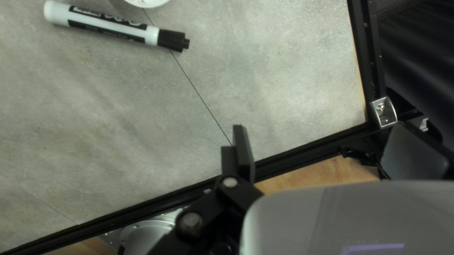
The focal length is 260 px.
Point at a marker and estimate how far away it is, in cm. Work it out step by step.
Location: (108, 25)
Endpoints: (114, 36), (118, 18)
Size in the image = sqrt((118 - 114)^2 + (36 - 18)^2) = 18 px
Actual size ≈ 1.5 cm
Depth = focal length * actual size / size in the image = 260 * 1.5 / 18 = 21.7 cm
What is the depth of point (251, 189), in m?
0.10
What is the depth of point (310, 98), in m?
0.28
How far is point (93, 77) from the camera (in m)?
0.25
